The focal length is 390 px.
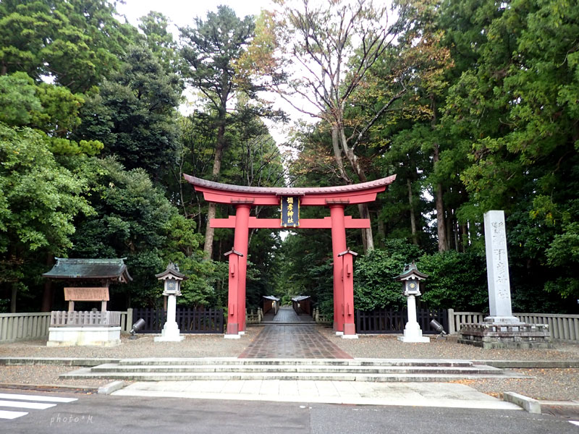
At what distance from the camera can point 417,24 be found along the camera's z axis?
18078 millimetres

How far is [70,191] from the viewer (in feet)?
42.3

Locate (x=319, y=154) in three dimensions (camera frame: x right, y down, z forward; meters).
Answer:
(1.56, -3.25, 20.34)

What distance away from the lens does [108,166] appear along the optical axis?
16156 millimetres

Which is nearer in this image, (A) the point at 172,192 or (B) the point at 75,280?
(B) the point at 75,280

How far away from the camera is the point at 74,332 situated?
12.3m

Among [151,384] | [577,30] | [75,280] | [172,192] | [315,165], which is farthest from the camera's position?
[172,192]

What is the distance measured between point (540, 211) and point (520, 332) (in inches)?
144

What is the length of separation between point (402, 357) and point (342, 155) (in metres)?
14.8

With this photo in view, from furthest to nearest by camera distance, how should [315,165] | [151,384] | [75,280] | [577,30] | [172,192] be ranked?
[172,192], [315,165], [75,280], [577,30], [151,384]

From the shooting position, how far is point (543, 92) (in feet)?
37.4

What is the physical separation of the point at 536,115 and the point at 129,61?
1801 centimetres

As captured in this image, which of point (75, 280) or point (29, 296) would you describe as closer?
point (75, 280)

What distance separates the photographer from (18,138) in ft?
38.9

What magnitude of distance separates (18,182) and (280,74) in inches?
481

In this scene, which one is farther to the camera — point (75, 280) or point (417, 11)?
point (417, 11)

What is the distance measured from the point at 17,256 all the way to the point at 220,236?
11.6m

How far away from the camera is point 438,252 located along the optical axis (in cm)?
1716

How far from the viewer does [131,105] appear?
18516 millimetres

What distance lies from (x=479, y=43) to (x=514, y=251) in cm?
849

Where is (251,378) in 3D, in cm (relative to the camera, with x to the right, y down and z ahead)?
(-71, 304, 735)

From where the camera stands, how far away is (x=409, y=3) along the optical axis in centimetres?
1683

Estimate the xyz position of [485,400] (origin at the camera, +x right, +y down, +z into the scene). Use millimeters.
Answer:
(2872, 2681, 5723)
